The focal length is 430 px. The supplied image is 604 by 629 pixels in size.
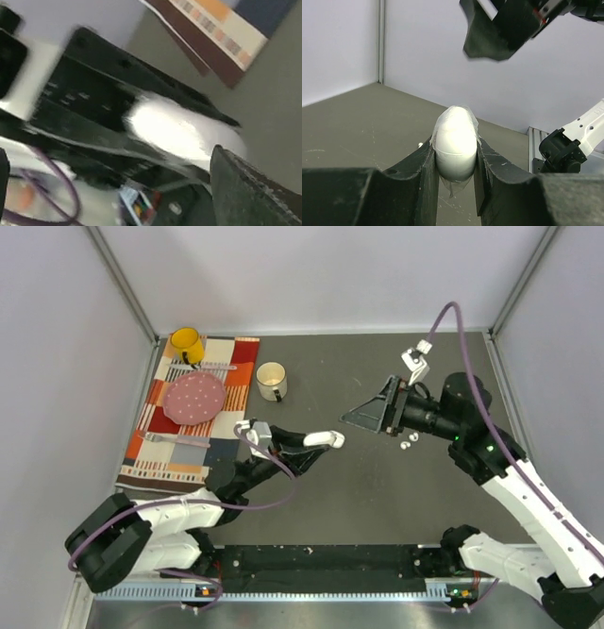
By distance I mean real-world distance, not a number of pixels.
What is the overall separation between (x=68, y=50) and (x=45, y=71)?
0.091 ft

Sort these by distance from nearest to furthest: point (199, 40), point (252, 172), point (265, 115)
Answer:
point (252, 172), point (265, 115), point (199, 40)

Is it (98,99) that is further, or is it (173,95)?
(98,99)

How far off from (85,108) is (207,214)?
1.100 feet

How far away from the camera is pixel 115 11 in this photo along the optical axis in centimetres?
82.8

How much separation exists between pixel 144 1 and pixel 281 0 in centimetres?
29.6

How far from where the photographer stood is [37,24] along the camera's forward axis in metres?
0.776

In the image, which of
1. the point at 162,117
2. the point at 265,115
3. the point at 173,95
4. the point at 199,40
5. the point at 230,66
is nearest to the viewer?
the point at 162,117

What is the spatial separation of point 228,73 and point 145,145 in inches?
14.89

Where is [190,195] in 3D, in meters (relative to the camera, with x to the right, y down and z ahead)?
(0.052, 0.112, 0.590)

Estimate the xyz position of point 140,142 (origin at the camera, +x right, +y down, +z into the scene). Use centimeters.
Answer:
(-0.6, 1.6, 23.9)

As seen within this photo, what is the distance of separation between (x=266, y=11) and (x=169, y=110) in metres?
0.392

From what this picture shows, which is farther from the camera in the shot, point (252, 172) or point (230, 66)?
point (230, 66)

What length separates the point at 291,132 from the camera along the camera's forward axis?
0.500 metres

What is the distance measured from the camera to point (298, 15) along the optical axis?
52.7cm

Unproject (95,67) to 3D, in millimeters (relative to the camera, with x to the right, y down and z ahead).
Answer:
(-35, -29, 265)

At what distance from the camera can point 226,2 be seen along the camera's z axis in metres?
0.630

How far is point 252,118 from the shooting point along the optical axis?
54.8 centimetres

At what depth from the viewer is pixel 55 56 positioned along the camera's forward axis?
28.8 centimetres

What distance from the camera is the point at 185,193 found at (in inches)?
23.59

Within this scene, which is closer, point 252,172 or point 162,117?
point 252,172

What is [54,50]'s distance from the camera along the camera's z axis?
290 mm

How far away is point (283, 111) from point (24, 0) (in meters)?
0.486
